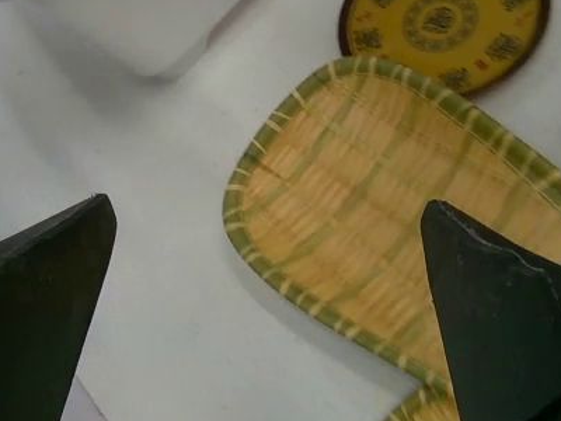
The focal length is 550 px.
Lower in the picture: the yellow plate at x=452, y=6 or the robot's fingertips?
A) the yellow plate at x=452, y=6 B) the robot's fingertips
B
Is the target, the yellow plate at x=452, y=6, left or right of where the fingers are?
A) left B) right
B
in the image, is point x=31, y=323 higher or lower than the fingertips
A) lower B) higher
A
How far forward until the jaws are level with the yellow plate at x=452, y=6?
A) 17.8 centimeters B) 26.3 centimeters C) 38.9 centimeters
B
